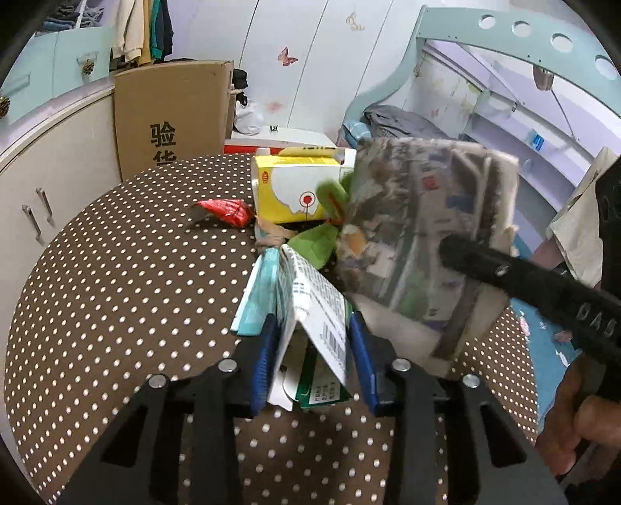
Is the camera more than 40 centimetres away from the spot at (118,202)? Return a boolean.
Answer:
false
